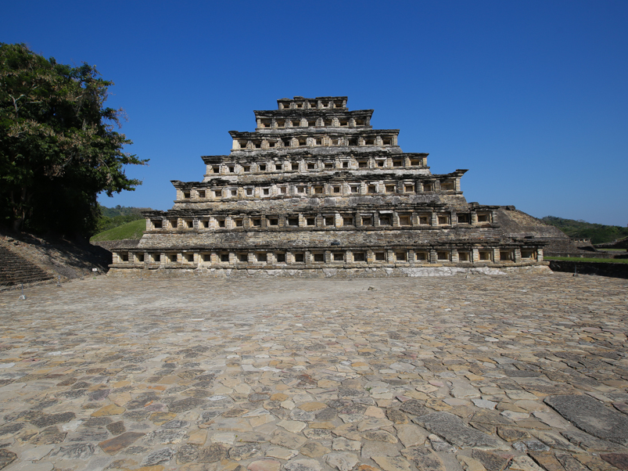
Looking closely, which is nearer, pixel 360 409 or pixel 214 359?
pixel 360 409

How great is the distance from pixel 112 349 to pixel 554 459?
5883 millimetres

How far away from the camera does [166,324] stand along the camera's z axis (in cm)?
720

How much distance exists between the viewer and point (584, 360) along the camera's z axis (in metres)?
4.90

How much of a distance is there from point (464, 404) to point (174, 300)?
30.3 feet

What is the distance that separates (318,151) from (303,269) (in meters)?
11.8

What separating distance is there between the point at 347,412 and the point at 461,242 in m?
16.0

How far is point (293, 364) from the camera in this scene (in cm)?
472

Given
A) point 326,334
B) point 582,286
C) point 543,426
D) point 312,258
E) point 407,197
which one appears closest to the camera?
point 543,426

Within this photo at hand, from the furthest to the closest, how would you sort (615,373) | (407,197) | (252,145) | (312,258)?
(252,145) > (407,197) > (312,258) > (615,373)

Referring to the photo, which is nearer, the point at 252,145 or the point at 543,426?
the point at 543,426

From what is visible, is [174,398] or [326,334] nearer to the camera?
[174,398]

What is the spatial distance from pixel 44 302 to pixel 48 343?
19.2 feet

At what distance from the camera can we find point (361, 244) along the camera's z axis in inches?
712

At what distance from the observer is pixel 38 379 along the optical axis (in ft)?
13.4

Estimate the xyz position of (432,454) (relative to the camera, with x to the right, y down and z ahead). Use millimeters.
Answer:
(968, 1812, 2784)

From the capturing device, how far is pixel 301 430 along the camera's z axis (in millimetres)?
3100

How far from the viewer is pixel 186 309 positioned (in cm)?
903

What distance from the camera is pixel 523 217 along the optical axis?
30.1 m

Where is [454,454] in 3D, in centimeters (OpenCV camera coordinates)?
(115, 181, 279)

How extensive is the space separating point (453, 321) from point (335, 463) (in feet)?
18.1

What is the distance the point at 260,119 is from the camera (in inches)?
1130

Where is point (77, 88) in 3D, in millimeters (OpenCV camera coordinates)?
(-14556, -9013, 20159)
